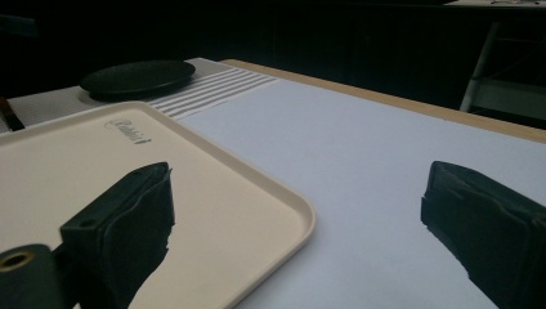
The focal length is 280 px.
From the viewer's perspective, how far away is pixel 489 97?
1378 mm

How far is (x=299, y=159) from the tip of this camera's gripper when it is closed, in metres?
0.199

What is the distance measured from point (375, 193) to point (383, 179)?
2.6 cm

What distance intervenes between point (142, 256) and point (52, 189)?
0.878ft

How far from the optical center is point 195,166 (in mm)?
296

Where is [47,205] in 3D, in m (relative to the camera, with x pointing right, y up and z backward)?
(-0.203, -0.045, -0.251)

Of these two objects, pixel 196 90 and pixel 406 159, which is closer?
pixel 406 159

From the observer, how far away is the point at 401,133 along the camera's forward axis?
35.5 cm

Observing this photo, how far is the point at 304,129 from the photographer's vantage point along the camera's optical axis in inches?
14.54

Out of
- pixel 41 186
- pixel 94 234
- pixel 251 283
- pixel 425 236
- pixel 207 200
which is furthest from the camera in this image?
pixel 41 186

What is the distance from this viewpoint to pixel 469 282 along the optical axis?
0.180m

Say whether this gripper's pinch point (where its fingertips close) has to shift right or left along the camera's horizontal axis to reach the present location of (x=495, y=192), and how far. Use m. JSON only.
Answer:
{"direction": "right", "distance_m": 0.048}

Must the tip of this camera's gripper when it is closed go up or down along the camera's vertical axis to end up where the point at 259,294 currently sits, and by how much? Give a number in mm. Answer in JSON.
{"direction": "down", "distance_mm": 80}

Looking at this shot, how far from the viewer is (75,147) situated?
340mm

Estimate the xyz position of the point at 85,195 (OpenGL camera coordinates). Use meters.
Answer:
(-0.176, -0.038, -0.262)

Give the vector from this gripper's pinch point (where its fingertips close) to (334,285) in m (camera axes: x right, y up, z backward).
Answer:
(0.032, -0.077, -0.069)

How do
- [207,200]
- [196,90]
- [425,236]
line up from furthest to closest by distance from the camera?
1. [196,90]
2. [207,200]
3. [425,236]

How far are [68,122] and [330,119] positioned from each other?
14.42 inches

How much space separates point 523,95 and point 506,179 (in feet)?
4.621

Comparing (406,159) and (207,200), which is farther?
(406,159)

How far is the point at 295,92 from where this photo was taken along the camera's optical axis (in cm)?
49.0

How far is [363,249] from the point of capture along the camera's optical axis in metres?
0.205

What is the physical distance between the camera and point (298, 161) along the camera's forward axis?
0.305 m

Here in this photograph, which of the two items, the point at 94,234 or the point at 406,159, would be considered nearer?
the point at 94,234

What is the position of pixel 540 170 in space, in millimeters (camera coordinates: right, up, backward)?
(274, -16, -283)

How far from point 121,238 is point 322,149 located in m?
0.279
